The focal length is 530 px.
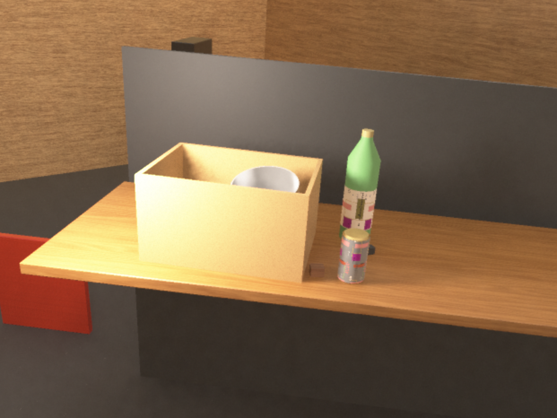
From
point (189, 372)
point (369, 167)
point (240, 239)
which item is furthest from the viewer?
point (189, 372)

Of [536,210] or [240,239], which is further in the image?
[536,210]

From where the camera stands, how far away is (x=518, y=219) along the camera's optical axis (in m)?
1.746

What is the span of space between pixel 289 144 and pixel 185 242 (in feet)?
2.069

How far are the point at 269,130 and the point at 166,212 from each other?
24.36 inches

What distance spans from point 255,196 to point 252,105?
0.623m

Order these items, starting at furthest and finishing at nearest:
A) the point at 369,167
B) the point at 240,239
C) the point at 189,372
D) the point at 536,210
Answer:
the point at 189,372, the point at 536,210, the point at 369,167, the point at 240,239

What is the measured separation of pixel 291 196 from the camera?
1179 millimetres

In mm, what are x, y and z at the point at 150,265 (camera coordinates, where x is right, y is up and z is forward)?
(-309, -135, 1292)

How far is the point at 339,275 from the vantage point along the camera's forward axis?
1.269 m

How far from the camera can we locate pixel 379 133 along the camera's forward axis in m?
1.709

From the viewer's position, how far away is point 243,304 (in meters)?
2.017

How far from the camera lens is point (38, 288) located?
2402 millimetres

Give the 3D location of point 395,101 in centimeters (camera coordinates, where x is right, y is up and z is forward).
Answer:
(36.6, 33.6, 166.7)

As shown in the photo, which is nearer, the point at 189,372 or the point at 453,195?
the point at 453,195

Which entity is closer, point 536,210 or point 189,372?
point 536,210

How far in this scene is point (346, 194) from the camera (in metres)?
1.446

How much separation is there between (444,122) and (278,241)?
2.527 ft

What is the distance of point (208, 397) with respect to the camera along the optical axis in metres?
2.112

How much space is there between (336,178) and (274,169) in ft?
1.481

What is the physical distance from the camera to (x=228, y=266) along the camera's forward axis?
50.07 inches

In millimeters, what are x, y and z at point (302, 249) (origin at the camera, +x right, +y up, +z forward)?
(56, -94, 1221)

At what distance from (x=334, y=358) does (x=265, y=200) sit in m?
1.077
